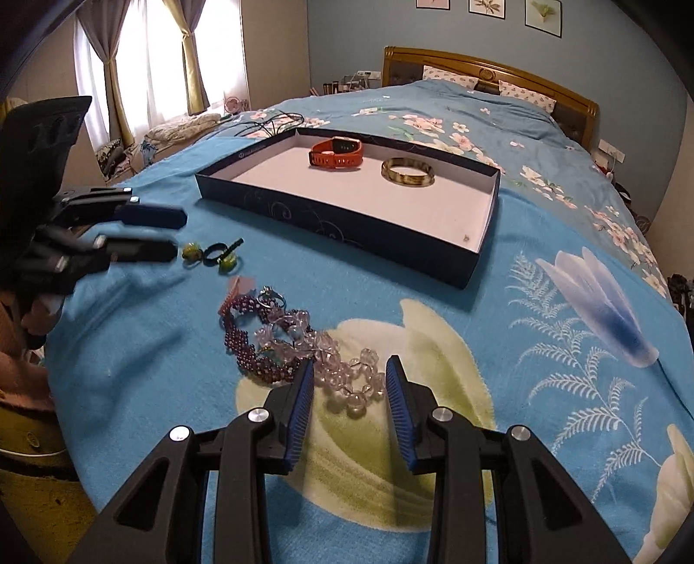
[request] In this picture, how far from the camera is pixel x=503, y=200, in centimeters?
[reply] I'd estimate 24.6 centimeters.
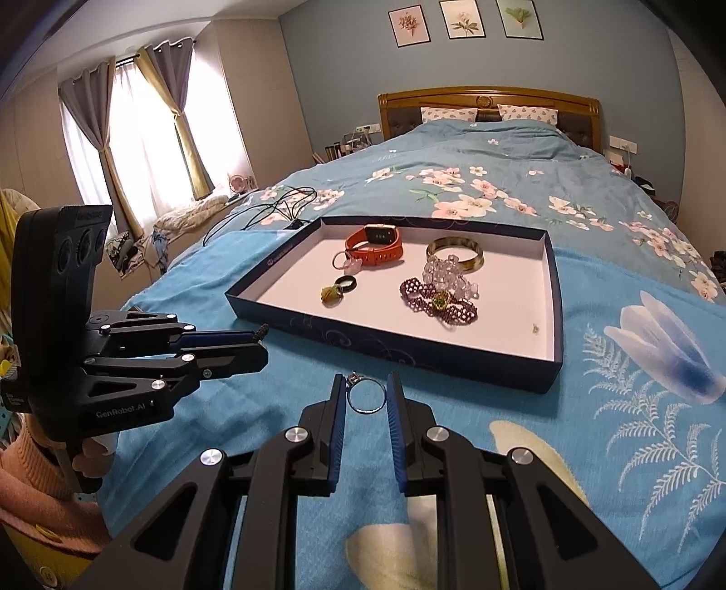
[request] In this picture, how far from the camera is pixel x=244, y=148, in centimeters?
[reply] I'd estimate 199.6 centimeters.
